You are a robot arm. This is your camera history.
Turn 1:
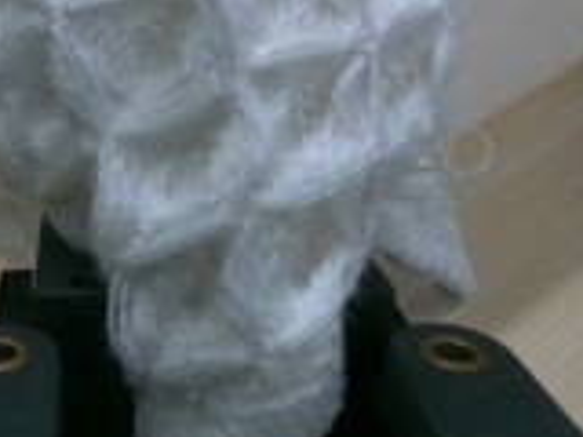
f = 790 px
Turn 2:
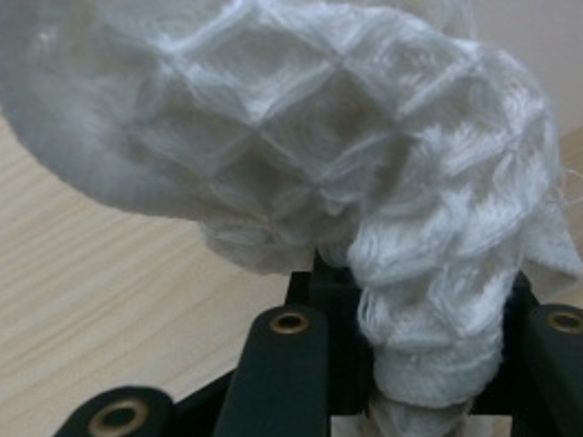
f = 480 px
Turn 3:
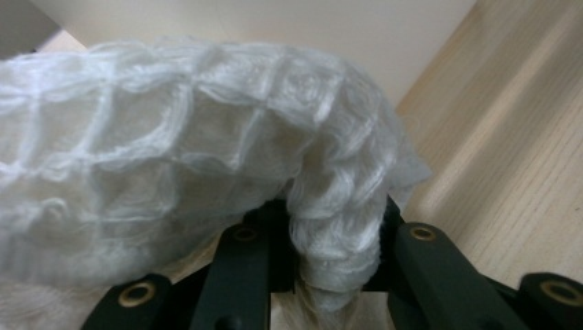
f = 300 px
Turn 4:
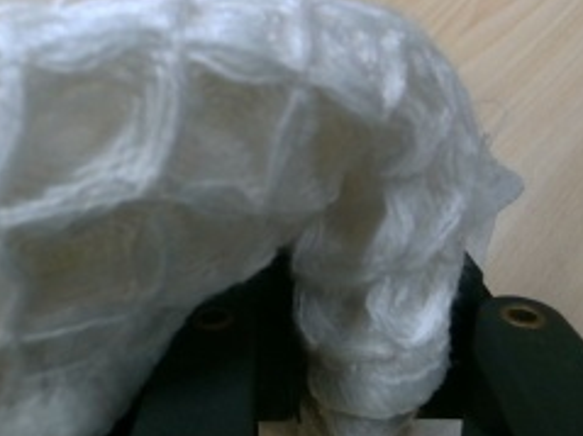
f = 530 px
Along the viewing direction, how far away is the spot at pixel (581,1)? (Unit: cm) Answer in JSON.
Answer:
{"estimate_cm": 21.0}
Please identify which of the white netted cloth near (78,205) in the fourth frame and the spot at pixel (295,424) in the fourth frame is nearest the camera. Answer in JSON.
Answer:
{"estimate": "white netted cloth near (78,205) in the fourth frame"}
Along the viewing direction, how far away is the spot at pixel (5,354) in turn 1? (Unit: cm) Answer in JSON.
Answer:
{"estimate_cm": 7.2}
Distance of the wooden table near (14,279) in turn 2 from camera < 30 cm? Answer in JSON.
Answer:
{"estimate": true}
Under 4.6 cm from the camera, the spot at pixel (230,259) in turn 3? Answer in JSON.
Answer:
{"estimate": false}
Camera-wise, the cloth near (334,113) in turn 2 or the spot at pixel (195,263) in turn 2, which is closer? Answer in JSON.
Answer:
{"estimate": "cloth near (334,113) in turn 2"}
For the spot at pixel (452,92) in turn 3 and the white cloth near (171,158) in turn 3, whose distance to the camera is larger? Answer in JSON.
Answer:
{"estimate": "spot at pixel (452,92) in turn 3"}
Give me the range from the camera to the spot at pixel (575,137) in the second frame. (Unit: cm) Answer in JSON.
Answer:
{"estimate_cm": 18.4}
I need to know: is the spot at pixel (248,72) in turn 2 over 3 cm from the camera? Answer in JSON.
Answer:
{"estimate": true}
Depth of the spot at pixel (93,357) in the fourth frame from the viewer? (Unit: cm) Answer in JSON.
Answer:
{"estimate_cm": 5.9}
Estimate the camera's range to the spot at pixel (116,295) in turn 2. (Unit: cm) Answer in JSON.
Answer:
{"estimate_cm": 19.8}
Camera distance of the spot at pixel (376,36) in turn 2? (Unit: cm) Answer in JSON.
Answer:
{"estimate_cm": 6.2}
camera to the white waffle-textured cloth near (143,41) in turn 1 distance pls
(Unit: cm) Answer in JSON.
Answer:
{"estimate_cm": 6.4}
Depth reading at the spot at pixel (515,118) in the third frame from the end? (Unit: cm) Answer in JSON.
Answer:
{"estimate_cm": 6.7}
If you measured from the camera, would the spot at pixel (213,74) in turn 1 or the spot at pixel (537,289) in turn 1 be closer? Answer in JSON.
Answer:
{"estimate": "spot at pixel (213,74) in turn 1"}
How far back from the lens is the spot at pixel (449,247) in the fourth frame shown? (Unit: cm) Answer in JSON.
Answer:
{"estimate_cm": 6.9}
